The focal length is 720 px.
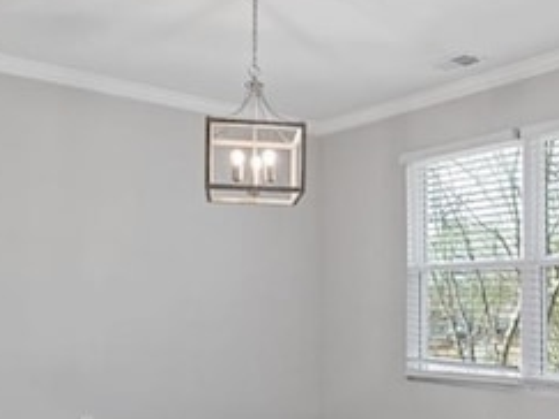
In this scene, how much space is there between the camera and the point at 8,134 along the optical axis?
173 inches

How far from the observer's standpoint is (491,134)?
14.1 ft

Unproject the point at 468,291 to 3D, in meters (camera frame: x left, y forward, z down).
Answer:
(-1.19, 4.43, 0.52)

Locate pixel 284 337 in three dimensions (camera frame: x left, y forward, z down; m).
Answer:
(-0.04, 5.32, 0.96)

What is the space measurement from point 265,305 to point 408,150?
1.50 m

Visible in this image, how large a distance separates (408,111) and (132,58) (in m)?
1.79

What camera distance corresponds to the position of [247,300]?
17.0ft

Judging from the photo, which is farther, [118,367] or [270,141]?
[118,367]

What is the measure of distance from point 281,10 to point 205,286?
6.94 ft

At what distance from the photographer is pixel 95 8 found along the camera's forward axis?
3646 mm

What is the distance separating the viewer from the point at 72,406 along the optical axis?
439 cm

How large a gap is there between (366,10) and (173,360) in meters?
2.56

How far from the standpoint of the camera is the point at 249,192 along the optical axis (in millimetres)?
2893

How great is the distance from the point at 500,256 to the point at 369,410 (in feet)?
4.99

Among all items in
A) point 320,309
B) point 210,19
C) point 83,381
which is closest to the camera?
point 210,19

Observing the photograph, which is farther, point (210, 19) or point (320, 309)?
point (320, 309)

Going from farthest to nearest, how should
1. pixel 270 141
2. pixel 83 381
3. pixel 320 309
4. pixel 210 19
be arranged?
pixel 320 309
pixel 83 381
pixel 210 19
pixel 270 141

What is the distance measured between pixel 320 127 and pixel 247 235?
3.47ft

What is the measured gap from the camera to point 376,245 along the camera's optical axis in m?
5.08

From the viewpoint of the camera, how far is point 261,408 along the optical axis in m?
5.13

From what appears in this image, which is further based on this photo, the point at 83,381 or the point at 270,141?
the point at 83,381

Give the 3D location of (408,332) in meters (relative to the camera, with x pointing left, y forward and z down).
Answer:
(-0.87, 4.73, 0.83)

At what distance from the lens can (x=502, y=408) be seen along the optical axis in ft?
13.2
